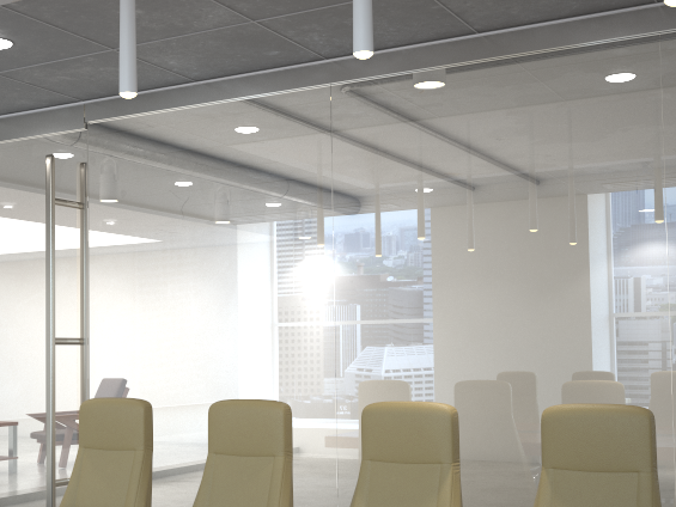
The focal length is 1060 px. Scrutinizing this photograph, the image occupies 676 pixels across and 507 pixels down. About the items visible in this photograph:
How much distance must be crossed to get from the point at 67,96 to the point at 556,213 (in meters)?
3.59

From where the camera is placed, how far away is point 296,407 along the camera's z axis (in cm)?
682

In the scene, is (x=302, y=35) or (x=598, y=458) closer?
(x=598, y=458)

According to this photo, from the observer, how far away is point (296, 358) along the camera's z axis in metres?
6.85

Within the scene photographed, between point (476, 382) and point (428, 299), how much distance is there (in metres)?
0.57

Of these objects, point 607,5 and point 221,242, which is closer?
point 607,5

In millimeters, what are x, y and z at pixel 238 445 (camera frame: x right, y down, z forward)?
(-466, 903, 4940)

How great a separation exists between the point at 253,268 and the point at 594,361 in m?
2.28

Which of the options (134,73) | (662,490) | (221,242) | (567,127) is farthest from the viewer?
(221,242)

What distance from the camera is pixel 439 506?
444 cm

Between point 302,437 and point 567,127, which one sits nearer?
point 567,127

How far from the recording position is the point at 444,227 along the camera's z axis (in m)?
6.48

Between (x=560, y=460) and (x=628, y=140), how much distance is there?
2387 mm

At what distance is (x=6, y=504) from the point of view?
25.7 ft

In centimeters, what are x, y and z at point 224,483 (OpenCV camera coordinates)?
(-53, 108, 492)

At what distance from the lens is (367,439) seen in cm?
467

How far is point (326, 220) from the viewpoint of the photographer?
6832 millimetres

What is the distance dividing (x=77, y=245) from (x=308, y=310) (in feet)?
6.53

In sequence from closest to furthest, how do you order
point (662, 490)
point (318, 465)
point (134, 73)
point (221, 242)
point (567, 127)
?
point (134, 73)
point (662, 490)
point (567, 127)
point (318, 465)
point (221, 242)

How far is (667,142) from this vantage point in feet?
19.6

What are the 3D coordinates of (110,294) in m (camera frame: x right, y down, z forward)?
(-1.64, 0.30, 7.55)

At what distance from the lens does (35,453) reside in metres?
7.76

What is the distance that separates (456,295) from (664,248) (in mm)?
1197
